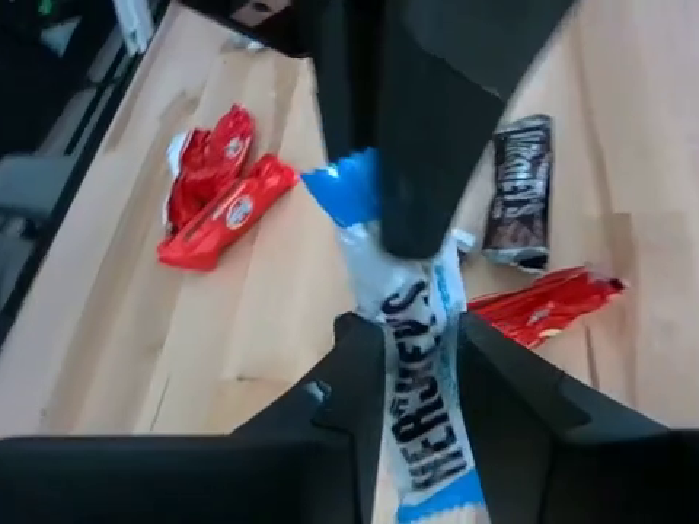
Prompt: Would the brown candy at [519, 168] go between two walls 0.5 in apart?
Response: no

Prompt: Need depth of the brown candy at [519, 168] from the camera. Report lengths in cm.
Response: About 22 cm.

